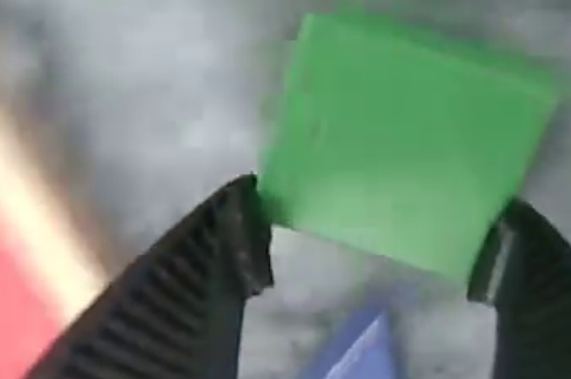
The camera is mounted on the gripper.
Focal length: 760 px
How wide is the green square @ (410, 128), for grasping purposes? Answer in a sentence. In reality, the green square @ (410, 128) is 36 mm wide.
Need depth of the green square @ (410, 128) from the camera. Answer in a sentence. From where the picture was taken, the green square @ (410, 128) is about 107 mm away.
